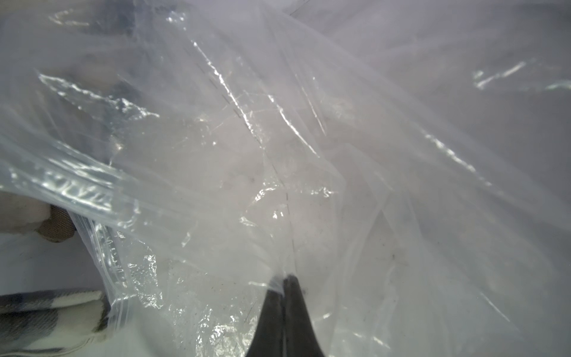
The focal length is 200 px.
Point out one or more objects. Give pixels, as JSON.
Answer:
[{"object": "vacuum bag", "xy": [308, 139]}]

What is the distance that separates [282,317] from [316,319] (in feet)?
0.39

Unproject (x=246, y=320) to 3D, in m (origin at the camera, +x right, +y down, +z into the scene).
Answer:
(-0.034, 0.126, 0.189)

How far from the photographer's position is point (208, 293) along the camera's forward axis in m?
0.20

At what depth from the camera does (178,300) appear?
8.06 inches

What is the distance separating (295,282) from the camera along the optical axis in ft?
0.33

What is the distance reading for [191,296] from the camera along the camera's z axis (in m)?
0.20

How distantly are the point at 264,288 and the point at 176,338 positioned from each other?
103 millimetres

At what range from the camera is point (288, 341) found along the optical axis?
62 millimetres

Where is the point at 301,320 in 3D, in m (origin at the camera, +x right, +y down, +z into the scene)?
(0.007, 0.046, 0.068)

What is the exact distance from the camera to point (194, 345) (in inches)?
7.54

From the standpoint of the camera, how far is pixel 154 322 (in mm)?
208

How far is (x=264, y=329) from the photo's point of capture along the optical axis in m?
0.07
